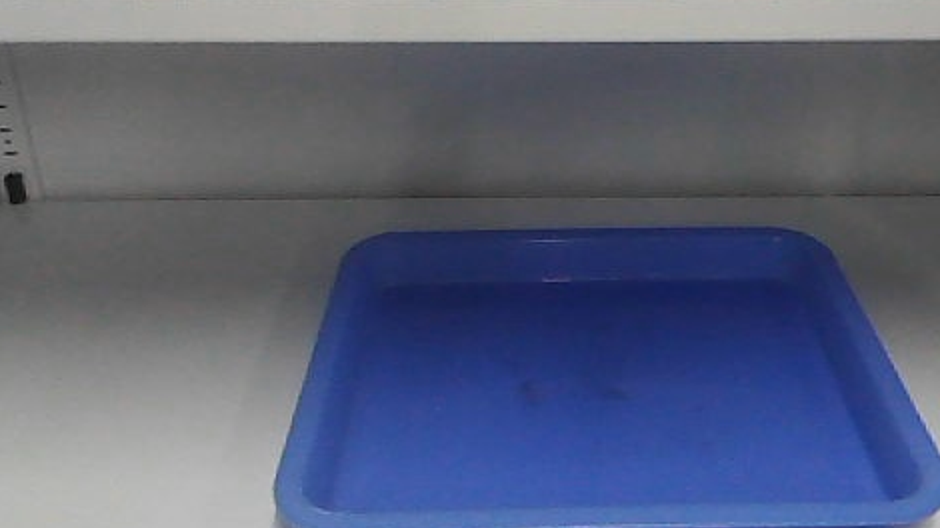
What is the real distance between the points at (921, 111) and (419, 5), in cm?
54.2
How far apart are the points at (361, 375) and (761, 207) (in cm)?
36.4
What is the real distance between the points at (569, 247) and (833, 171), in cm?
25.6
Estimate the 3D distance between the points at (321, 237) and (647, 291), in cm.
25.0
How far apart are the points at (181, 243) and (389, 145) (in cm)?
17.5
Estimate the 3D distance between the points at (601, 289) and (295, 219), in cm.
25.4
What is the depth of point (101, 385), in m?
0.592
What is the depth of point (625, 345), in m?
0.621
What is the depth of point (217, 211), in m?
0.777
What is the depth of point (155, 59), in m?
0.767
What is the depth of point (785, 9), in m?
0.370
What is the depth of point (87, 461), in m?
0.534
